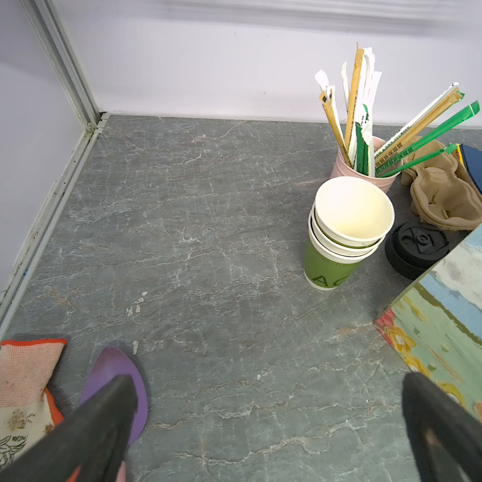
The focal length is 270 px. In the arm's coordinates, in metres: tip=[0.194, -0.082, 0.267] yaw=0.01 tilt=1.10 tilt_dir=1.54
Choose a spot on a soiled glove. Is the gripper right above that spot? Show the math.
Soiled glove: at (10, 397)
Where the gripper would land: (242, 433)
Gap right in the picture ≈ -0.255 m
Gap up in the picture ≈ 0.033 m
Picture right, in the arm's axes = (cos(yaw), sin(yaw)) = (cos(0.01), sin(0.01)) = (1.000, 0.010)
Picture up, in the arm's axes = (-sin(yaw), cos(yaw)) = (-0.010, 1.000)
Move = gap right · picture right + gap up · picture up = -0.255 · (1.000, 0.010) + 0.033 · (-0.010, 1.000) = (-0.255, 0.030) m
Target = tip + move = (0.194, -0.082) + (-0.255, 0.030) = (-0.061, -0.052) m
Length of the move = √((-0.255)² + 0.030²) = 0.257 m
Lined up (within 0.02 m)? 0.257 ≥ 0.02, so no
